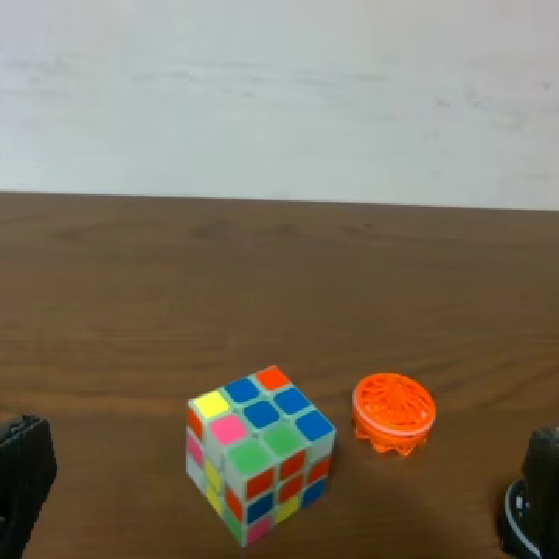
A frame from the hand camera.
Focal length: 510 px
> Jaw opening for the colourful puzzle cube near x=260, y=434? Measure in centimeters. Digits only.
7.6
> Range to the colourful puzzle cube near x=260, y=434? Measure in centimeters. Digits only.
24.2
